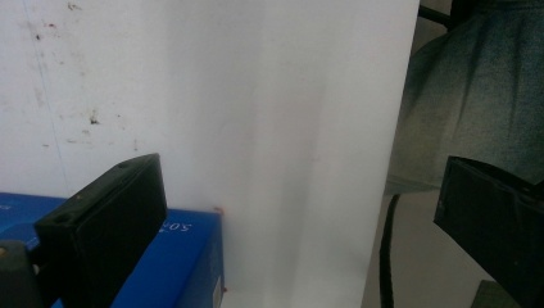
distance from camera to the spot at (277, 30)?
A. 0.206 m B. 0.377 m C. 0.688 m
A.

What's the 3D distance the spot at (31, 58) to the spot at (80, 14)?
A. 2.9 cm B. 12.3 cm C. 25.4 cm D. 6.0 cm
D.

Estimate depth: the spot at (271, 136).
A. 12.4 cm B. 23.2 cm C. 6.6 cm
B.

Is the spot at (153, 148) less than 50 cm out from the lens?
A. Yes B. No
A.

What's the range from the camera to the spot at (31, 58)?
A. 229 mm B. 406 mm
A.

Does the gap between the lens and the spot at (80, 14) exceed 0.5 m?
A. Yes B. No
B.

